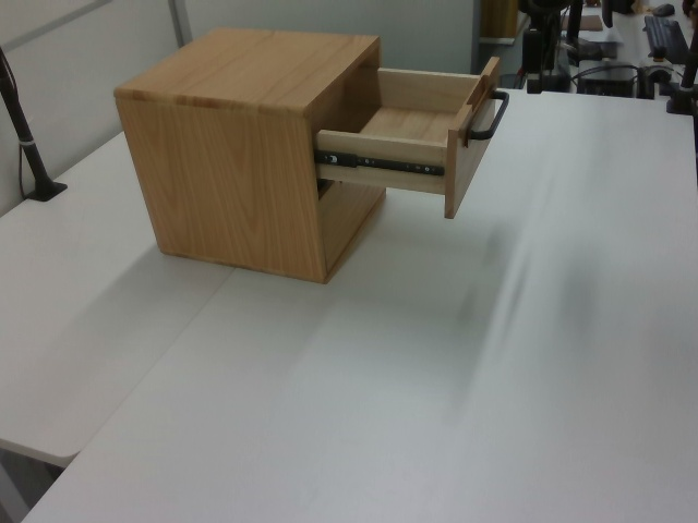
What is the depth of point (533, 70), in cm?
97.4
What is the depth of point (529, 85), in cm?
100.9
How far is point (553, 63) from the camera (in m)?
1.075
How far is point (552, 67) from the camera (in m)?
1.079
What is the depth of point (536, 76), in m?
0.997
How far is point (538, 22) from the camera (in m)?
0.966
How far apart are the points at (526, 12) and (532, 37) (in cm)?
4.6
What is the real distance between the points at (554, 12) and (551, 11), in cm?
0.6
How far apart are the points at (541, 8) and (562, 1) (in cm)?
3.0
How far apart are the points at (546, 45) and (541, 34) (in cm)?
4.1
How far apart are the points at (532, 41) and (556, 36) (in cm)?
10.3
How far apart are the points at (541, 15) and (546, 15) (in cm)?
0.8
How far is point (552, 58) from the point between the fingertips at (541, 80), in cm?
4.8
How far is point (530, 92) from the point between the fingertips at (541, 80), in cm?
5.0
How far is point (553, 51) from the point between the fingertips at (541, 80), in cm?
5.3
